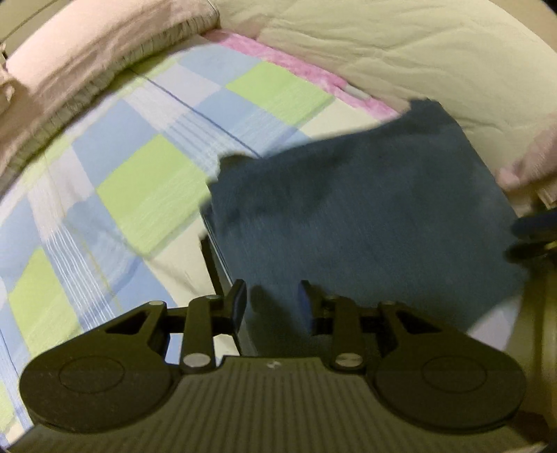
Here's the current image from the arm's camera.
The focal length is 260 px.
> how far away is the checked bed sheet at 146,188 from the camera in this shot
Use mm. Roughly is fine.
306
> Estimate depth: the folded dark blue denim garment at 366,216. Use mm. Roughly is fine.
206
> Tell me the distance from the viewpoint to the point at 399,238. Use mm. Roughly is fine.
199
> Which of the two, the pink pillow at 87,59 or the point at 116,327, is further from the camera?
pink pillow at 87,59
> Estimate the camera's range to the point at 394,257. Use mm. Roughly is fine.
193
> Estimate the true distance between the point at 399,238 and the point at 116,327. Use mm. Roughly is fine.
203
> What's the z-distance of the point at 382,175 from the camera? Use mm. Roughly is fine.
219
